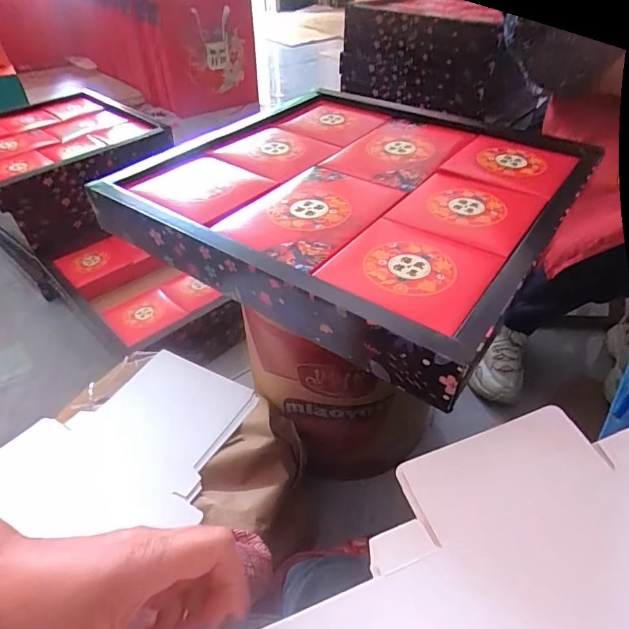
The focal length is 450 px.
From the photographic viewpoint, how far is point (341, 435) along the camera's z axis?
0.666 metres

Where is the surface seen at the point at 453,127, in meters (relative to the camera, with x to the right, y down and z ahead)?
(0.219, -0.294, 0.708)

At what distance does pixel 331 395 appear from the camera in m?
0.579

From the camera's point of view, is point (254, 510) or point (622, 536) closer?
point (622, 536)

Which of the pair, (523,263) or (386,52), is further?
(386,52)

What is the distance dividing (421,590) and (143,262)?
929 millimetres

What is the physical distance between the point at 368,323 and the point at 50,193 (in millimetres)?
1009

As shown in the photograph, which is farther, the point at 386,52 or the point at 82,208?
the point at 386,52

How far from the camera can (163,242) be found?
45.0 cm

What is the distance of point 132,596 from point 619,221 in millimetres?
717

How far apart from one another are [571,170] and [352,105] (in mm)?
361

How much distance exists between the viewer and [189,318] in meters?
0.872

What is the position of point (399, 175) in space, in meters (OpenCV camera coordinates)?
(0.101, -0.166, 0.538)

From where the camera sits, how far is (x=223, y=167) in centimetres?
54.7

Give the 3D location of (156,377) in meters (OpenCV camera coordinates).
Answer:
(-0.251, 0.100, 0.716)

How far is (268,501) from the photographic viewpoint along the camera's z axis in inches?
21.96

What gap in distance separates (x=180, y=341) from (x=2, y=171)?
22.71 inches

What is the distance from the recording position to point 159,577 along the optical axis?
21.3 cm

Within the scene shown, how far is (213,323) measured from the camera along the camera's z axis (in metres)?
0.914

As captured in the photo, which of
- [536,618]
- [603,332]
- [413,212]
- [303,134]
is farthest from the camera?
[603,332]

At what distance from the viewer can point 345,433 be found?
2.177 feet

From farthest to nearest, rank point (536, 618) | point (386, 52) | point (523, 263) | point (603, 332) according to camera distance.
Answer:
point (386, 52)
point (603, 332)
point (523, 263)
point (536, 618)

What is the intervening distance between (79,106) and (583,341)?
157.9cm
